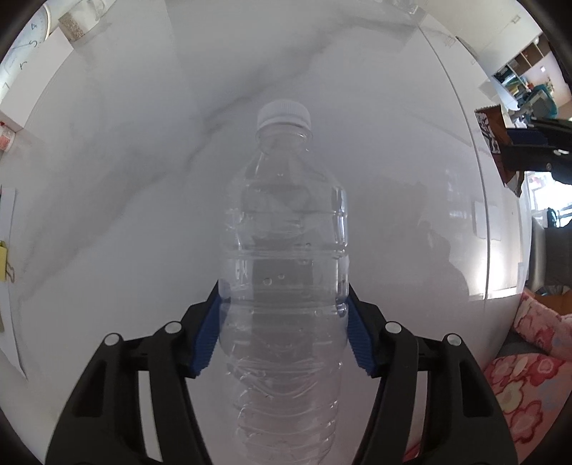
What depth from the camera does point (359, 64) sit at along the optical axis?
172 millimetres

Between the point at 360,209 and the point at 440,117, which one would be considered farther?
the point at 440,117

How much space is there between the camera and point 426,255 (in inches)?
6.01

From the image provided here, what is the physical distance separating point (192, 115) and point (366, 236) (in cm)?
16.3

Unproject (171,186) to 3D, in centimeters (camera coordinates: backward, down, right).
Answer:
(-13.9, -3.3, -7.8)

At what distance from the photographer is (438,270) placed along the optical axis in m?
0.153

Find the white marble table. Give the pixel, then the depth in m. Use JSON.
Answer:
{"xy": [125, 178], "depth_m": 0.136}

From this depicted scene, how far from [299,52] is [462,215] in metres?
0.230

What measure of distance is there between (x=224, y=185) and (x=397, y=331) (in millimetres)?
132

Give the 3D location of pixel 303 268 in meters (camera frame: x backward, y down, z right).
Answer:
(-0.097, 0.015, 0.010)

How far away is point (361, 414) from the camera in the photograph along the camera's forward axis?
0.132 metres

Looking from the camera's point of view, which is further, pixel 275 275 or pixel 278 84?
pixel 278 84

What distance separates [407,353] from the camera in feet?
0.203

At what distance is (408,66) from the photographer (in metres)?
0.183

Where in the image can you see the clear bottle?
(286, 250)

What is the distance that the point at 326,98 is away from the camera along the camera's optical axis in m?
0.160

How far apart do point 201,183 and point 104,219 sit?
8.8 centimetres

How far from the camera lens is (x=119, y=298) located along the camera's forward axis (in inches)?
4.95

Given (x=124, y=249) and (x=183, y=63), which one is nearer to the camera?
(x=124, y=249)
